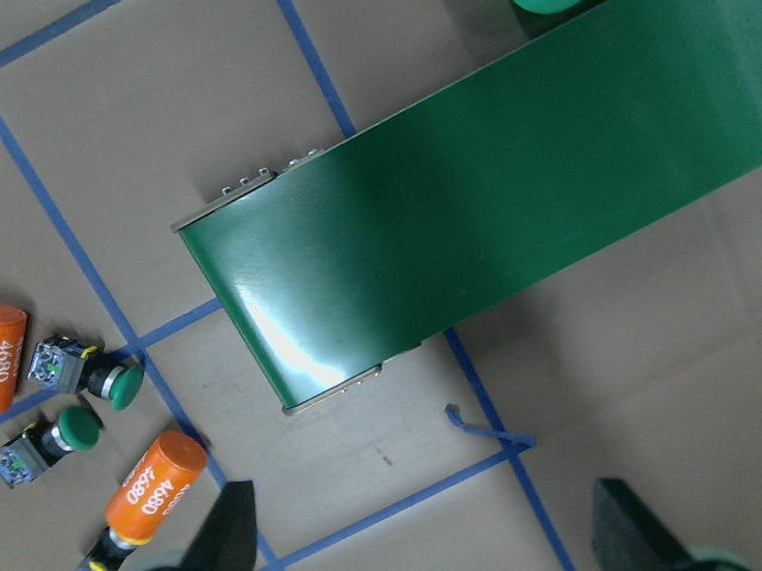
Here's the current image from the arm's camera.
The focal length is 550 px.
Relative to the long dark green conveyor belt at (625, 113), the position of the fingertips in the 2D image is lower.
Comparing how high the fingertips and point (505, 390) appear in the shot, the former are lower.
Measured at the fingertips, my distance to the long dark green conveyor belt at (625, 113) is 31.4 cm.
